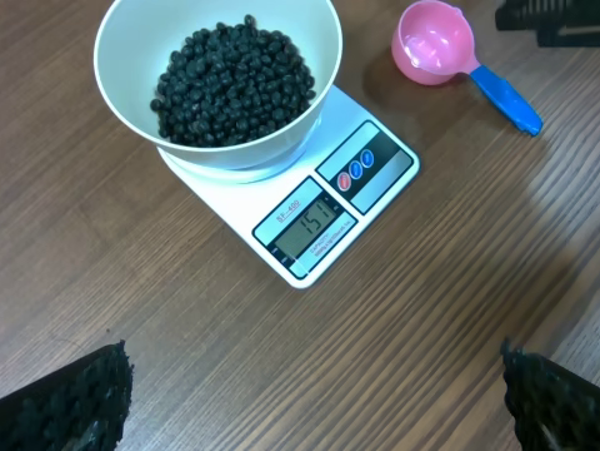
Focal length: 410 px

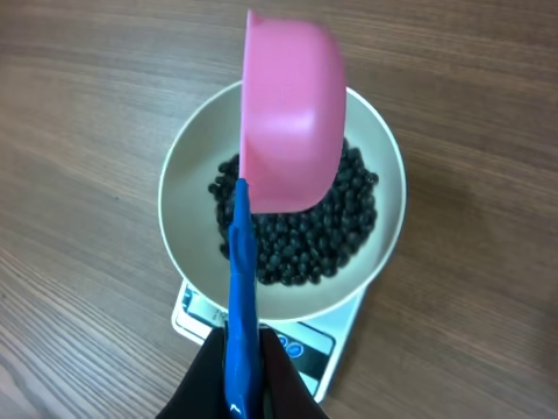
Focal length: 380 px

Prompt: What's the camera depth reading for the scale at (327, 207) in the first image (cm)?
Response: approx. 32.6 centimeters

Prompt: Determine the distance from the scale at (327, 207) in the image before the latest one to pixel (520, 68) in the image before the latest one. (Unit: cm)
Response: approx. 24.5 centimeters

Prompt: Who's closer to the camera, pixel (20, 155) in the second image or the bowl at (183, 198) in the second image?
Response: the bowl at (183, 198) in the second image

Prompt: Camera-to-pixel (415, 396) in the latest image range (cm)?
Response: approx. 30.4 centimeters

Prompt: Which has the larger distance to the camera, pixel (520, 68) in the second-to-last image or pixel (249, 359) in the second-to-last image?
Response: pixel (520, 68) in the second-to-last image

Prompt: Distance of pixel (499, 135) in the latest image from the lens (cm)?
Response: approx. 31.2 centimeters

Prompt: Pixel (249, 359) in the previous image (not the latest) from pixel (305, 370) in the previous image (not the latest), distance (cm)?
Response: approx. 4.4 centimeters

